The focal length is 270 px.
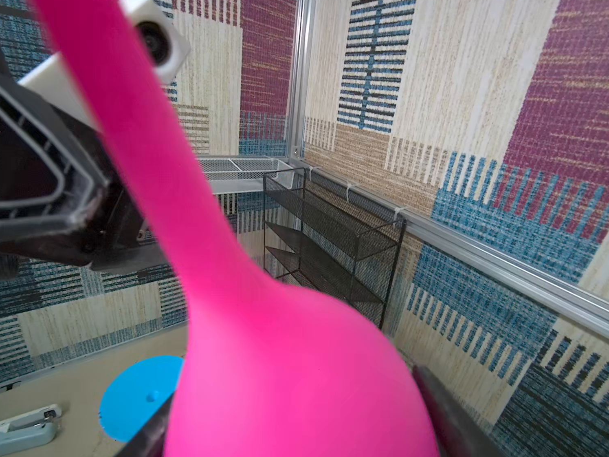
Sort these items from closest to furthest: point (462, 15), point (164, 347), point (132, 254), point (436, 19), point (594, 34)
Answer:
point (132, 254) → point (594, 34) → point (462, 15) → point (436, 19) → point (164, 347)

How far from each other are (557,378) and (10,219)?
0.58 m

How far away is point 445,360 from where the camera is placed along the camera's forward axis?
524 mm

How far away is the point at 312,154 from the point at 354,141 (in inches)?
6.15

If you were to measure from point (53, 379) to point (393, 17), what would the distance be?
923 mm

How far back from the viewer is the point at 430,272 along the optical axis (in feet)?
1.71

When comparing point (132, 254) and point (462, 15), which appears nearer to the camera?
point (132, 254)

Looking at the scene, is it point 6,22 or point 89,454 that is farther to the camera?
point 89,454

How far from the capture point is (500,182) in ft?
1.31

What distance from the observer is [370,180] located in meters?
0.59

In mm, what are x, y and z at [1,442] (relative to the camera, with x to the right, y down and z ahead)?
(-476, 314, 442)

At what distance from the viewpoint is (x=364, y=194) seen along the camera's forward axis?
564mm

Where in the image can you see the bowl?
[295, 390]

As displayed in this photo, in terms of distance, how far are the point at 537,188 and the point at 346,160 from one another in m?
0.36

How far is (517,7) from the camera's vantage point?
345 mm

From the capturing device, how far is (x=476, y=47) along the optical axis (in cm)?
39.0

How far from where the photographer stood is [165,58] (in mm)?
164

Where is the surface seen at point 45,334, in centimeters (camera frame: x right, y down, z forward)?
(-56.3, 21.7, 61.0)
